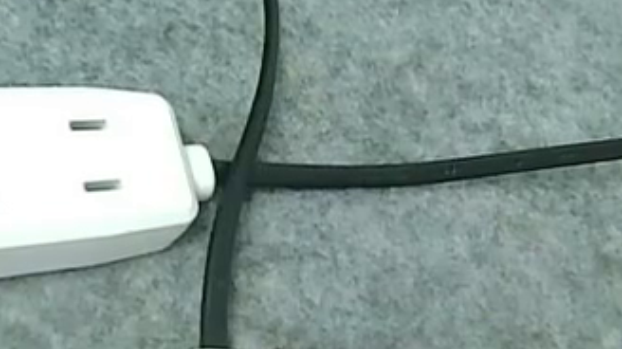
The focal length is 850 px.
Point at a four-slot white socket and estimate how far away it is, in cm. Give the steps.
Location: (35, 184)
Opposite edges: (41, 87), (60, 270)
Apparent span = √((60 − 41)² + (270 − 87)²) = 184 px
Actual span ≈ 3.3 cm
Distance = focal length × actual span ÷ apparent span = 850 × 3.3 ÷ 184 = 15.2 cm
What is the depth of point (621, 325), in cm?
21.9
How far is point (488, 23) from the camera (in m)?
0.235
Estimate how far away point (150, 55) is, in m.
0.188
